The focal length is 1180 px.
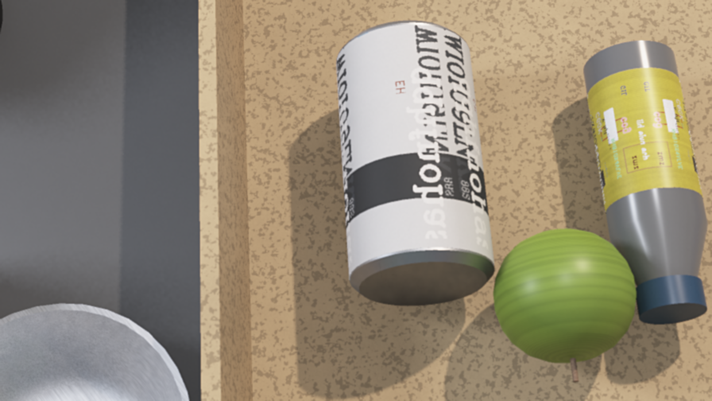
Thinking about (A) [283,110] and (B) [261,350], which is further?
(A) [283,110]

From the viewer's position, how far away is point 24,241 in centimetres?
60.3

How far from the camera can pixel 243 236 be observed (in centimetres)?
57.2

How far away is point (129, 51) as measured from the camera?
25.28 inches

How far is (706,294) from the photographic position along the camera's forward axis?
1.805 feet

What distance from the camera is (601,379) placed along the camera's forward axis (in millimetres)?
540

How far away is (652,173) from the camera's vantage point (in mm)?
529

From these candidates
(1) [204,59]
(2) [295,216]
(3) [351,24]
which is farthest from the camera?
(3) [351,24]

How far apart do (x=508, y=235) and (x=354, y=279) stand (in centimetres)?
8.9

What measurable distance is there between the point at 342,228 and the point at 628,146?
144mm

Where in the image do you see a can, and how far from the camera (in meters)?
(412, 165), 0.520 meters

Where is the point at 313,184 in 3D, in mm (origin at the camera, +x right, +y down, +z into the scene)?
(-21, -8, 595)

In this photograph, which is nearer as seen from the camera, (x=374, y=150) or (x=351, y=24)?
(x=374, y=150)

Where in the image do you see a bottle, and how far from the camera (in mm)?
[649,176], 529 mm

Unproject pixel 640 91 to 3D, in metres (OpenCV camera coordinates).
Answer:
(0.132, -0.051, 0.546)

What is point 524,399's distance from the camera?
0.540 meters

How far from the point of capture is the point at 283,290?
22.59 inches

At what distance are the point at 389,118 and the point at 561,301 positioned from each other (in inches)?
4.45

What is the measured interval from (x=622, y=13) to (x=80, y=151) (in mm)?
293
